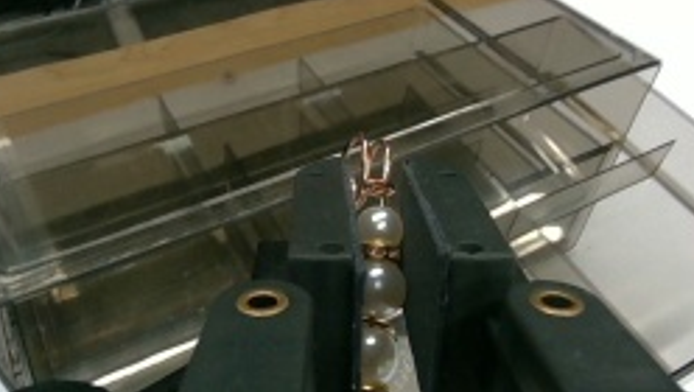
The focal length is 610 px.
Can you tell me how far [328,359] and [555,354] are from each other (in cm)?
3.2

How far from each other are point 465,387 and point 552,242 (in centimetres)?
22.3

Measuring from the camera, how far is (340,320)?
0.274 ft

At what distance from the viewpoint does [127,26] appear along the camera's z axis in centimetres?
25.2

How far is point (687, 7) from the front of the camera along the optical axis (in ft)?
1.612

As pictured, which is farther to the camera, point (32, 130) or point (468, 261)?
point (32, 130)

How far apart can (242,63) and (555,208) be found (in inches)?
6.22

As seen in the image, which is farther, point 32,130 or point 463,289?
point 32,130

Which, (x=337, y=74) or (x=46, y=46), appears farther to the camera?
(x=337, y=74)

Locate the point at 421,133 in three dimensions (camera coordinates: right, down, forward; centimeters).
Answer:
(2.3, -2.0, 19.4)

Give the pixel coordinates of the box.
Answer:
(272, 113)

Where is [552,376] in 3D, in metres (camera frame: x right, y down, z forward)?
(0.022, 0.019, 0.063)

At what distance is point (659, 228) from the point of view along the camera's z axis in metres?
0.315

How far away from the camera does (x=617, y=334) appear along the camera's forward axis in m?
0.070

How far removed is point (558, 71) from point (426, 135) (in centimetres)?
8.4

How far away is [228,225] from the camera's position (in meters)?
0.169

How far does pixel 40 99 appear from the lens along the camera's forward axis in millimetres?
250

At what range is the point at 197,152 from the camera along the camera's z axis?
0.665 ft
